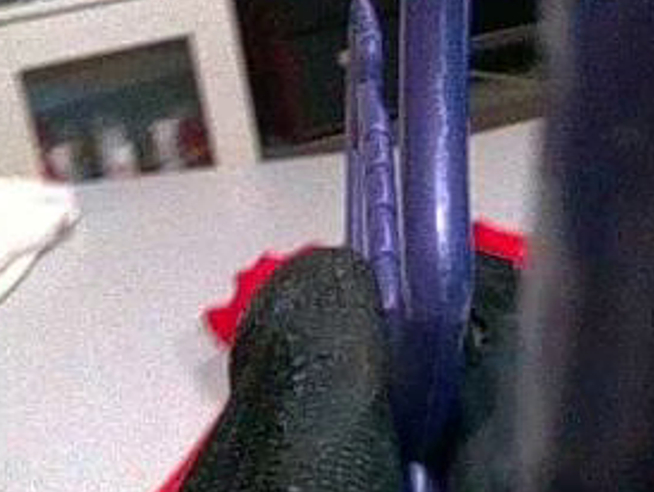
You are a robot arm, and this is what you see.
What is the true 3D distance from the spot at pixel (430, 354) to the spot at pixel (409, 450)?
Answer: roughly 0.7 cm
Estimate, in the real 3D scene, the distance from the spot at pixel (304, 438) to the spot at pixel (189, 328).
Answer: roughly 52.6 cm
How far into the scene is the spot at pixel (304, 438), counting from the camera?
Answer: roughly 6.2 cm
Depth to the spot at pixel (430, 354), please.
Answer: roughly 7.2 cm
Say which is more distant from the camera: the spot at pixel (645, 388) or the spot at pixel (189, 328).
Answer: the spot at pixel (189, 328)
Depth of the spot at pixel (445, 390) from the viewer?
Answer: roughly 7.1 cm
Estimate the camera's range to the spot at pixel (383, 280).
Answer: roughly 7.9 cm
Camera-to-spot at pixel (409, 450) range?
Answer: roughly 7.1 cm
